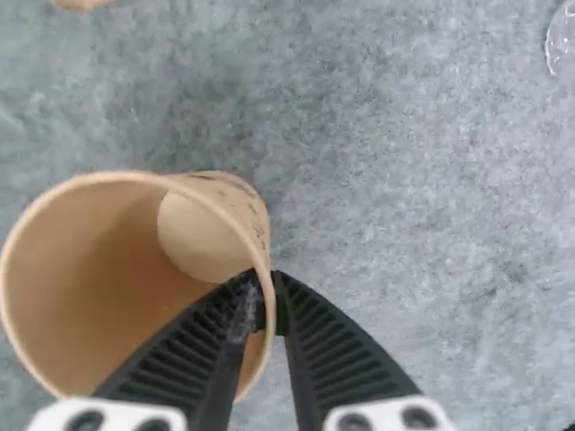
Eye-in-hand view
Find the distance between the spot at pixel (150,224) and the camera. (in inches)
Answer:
~7.1 in
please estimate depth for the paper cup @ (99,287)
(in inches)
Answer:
~5.9 in
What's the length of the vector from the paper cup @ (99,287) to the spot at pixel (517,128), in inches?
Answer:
~8.8 in
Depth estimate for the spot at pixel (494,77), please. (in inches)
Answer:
~8.8 in
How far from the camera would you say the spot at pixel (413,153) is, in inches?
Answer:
~8.5 in
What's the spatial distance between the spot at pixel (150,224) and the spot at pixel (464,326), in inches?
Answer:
~6.8 in
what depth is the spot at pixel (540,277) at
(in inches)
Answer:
~9.2 in
